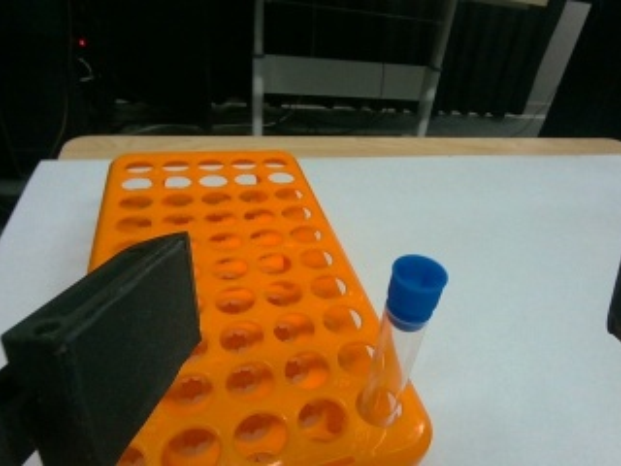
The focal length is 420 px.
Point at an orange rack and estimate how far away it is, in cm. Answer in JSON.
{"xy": [255, 408], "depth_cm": 15.3}
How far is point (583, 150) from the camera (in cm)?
63.6
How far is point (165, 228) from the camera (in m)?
0.230
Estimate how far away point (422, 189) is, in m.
0.416
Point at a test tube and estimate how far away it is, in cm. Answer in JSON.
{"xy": [418, 280], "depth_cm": 12.3}
